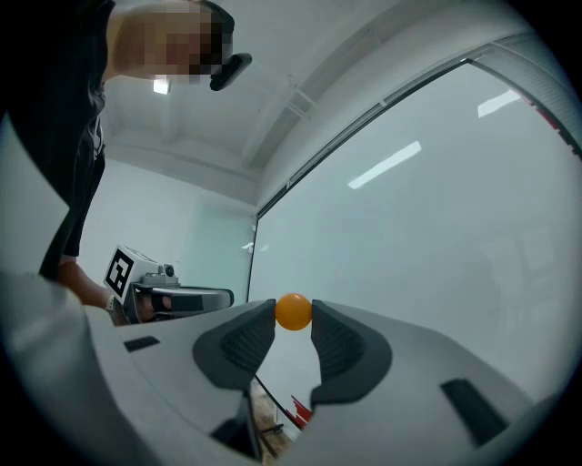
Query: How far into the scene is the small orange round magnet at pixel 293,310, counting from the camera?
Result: 98 mm
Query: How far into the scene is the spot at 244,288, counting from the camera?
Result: 1711 mm
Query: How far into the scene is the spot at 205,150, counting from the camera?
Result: 2091 mm
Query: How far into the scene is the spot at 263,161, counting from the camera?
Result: 2489 mm
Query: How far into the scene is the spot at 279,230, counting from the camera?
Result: 602 mm
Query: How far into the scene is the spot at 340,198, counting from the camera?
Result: 345 mm
